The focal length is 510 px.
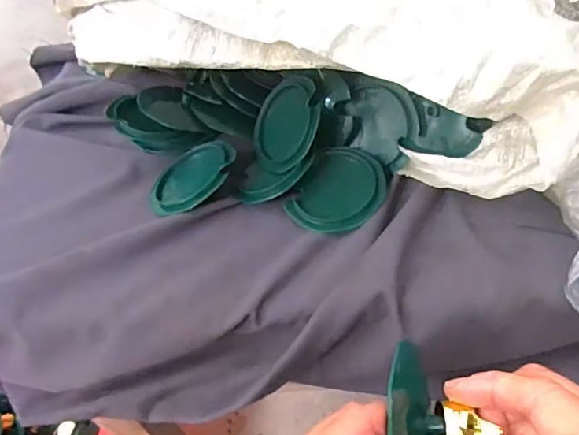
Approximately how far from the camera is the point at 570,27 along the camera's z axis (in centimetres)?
26.8

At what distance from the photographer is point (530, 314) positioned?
30.6 centimetres

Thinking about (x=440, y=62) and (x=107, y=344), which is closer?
(x=440, y=62)

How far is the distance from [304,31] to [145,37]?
105 mm

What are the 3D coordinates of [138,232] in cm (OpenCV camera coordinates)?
(-10.7, 1.1, 37.6)

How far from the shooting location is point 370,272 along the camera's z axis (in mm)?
321

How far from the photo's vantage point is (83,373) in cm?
34.9

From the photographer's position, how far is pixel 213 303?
33.6 centimetres

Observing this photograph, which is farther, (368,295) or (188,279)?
(188,279)

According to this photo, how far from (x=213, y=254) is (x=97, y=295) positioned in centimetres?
7.8

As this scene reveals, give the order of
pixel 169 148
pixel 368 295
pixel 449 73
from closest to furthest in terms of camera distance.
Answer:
pixel 449 73 < pixel 368 295 < pixel 169 148

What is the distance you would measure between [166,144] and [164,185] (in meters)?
0.042

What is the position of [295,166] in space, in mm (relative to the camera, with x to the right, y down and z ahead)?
(5, -37, 375)

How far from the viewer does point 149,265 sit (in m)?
0.358

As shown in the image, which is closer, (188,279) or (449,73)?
(449,73)

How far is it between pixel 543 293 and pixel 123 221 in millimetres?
295

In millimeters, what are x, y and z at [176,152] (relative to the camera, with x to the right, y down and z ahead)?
(-92, -54, 434)

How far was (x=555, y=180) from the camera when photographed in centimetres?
28.1

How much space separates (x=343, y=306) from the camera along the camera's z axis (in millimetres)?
317

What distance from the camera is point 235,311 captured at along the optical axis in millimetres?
329

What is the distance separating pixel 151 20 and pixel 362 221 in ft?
0.609

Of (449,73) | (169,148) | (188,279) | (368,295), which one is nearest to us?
(449,73)

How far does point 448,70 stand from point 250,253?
0.180 meters
